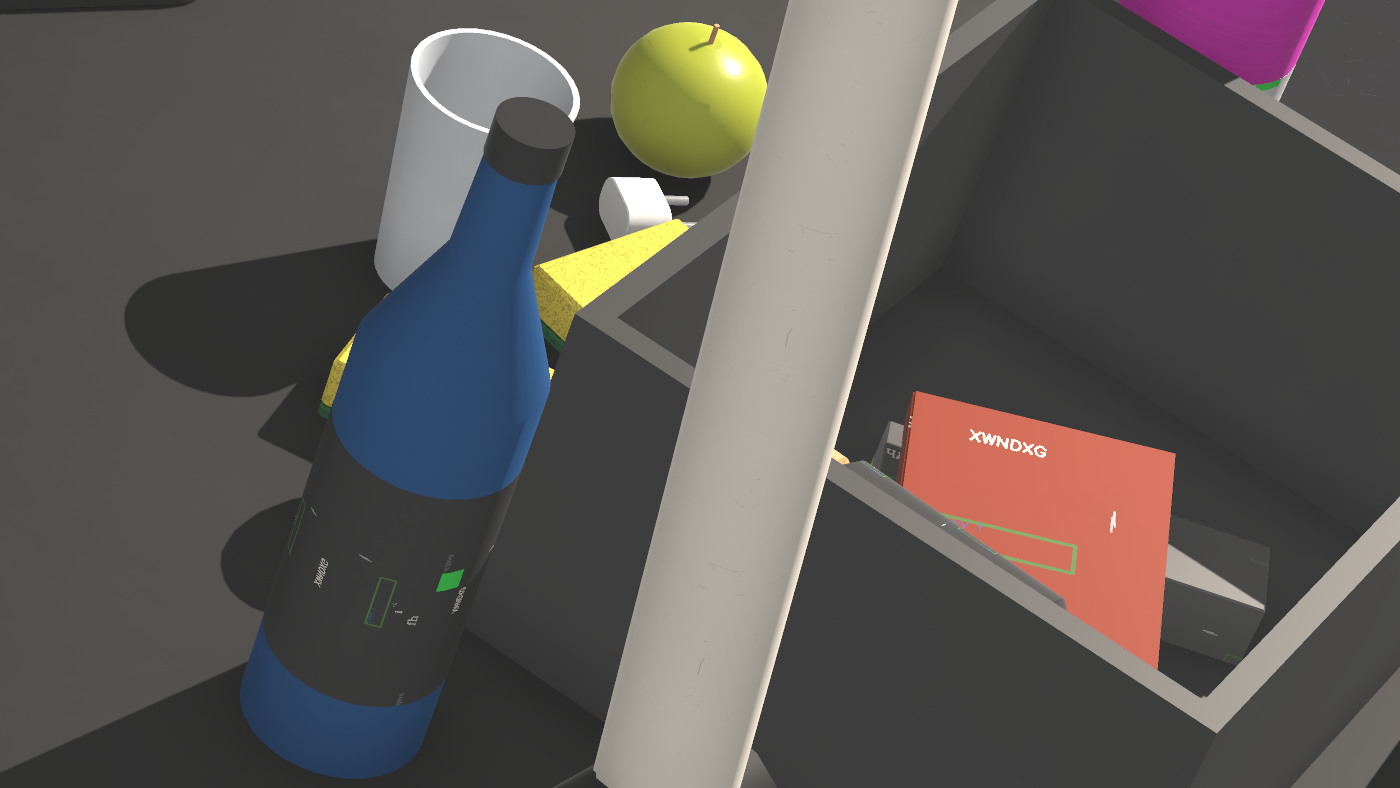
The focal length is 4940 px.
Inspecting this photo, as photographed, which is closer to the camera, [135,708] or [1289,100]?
[135,708]

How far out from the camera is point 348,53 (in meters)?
2.312

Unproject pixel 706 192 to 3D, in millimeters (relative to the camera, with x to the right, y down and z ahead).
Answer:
(3, -94, 2311)

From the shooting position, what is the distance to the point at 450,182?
213.2 centimetres

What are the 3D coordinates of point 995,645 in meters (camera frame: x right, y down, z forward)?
(0.113, 0.096, 1.886)

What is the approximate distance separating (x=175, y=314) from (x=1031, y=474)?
374mm

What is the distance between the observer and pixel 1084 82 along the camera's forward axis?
7.317 feet

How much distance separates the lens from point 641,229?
7.373 feet

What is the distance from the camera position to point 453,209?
2141 mm

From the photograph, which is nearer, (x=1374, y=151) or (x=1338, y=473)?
(x=1338, y=473)

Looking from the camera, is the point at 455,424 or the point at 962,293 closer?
the point at 455,424

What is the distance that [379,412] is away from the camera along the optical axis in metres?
1.835

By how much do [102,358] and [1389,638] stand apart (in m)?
0.561

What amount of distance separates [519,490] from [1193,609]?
1.086 feet

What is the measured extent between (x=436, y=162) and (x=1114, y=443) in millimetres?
317

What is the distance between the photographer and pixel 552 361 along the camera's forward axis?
2.180 metres

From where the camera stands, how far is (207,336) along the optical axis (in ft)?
6.965
